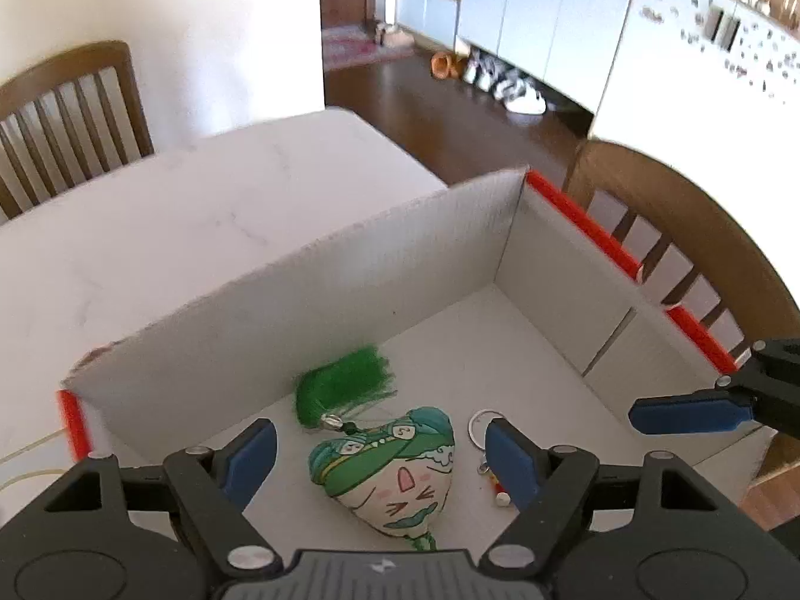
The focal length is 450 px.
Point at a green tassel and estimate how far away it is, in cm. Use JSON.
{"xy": [342, 382], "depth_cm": 26.1}
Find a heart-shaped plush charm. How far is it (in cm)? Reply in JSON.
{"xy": [396, 474], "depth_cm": 20.6}
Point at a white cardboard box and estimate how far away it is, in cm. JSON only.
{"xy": [292, 305], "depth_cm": 21.7}
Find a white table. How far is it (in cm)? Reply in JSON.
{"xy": [90, 258], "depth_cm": 33.6}
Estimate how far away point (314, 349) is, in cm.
25.4
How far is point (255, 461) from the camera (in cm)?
11.6
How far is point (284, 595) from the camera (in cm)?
5.1
